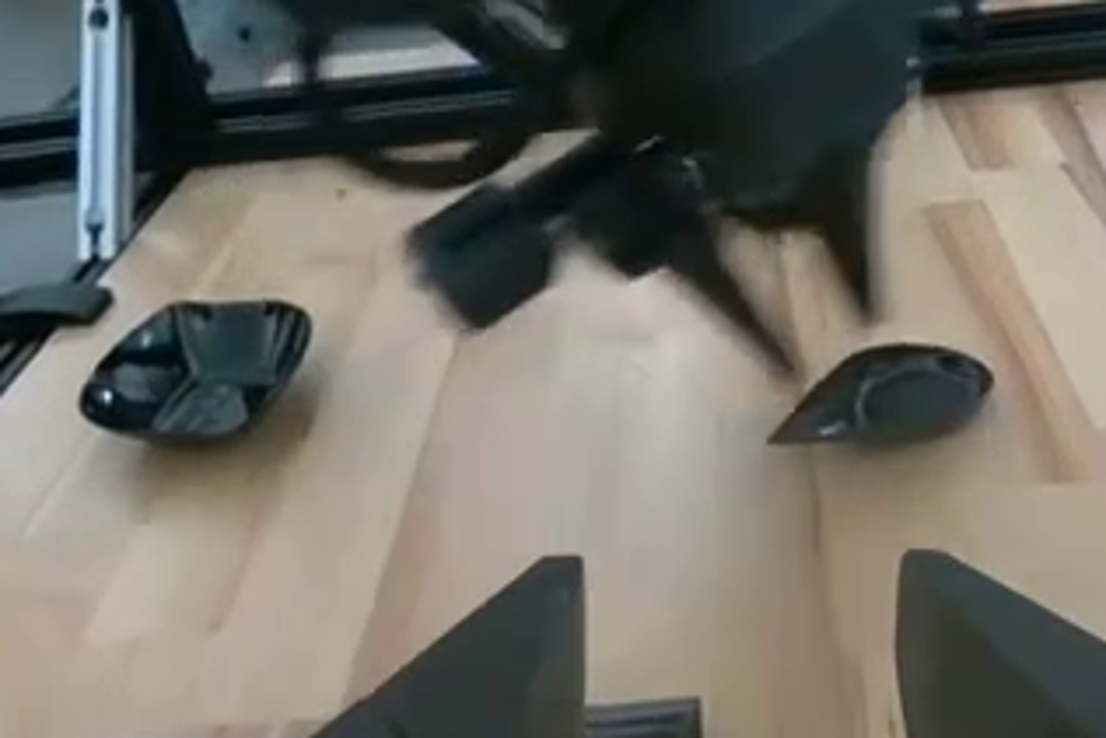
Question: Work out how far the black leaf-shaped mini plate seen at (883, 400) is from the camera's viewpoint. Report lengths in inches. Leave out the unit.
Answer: 14.9

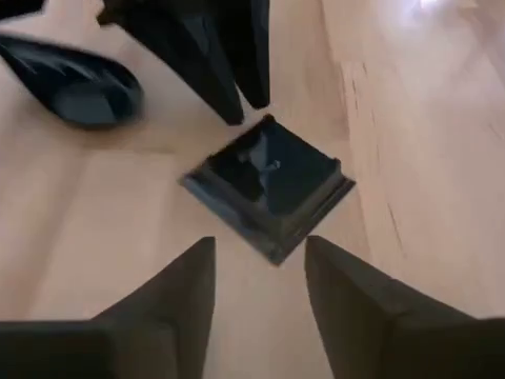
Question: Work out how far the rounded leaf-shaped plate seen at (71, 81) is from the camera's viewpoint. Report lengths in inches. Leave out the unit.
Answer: 6.9

